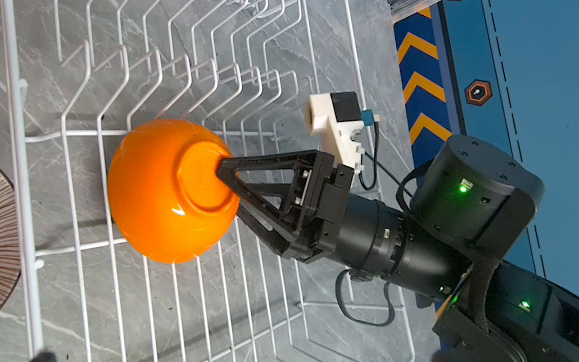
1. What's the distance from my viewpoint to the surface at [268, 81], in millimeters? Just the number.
469
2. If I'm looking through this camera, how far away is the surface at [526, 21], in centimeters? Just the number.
67.8
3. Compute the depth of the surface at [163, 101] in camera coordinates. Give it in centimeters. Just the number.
35.9
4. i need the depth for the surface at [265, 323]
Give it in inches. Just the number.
16.4
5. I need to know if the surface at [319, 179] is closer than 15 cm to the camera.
no
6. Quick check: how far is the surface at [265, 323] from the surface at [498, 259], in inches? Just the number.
9.4
